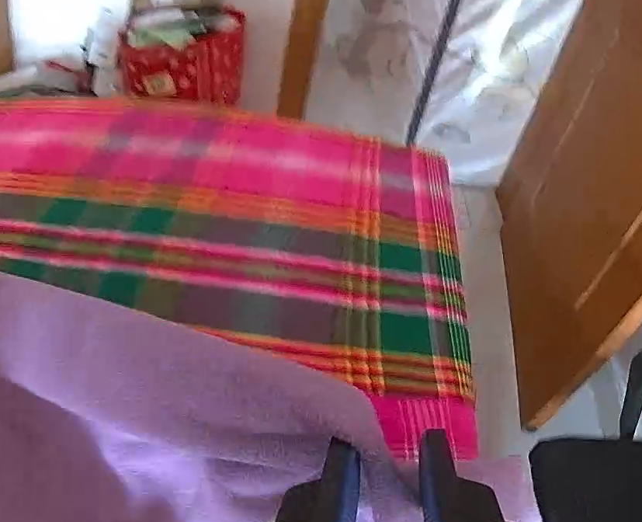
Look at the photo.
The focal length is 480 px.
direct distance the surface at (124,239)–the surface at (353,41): 158.7 centimetres
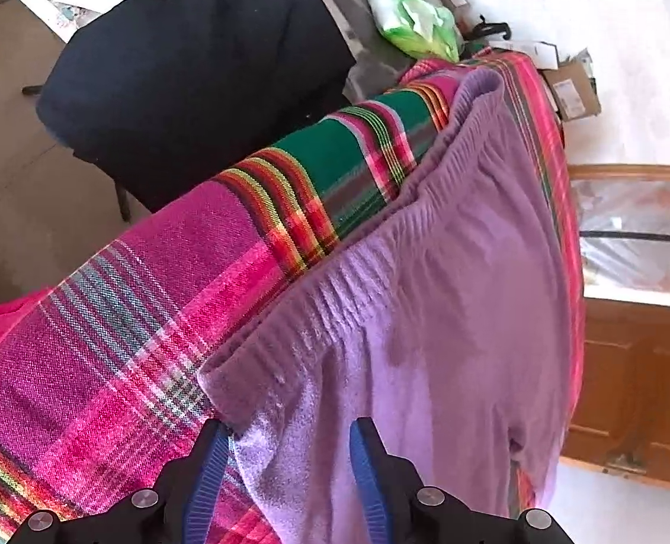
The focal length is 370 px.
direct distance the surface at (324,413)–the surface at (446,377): 10.8 centimetres
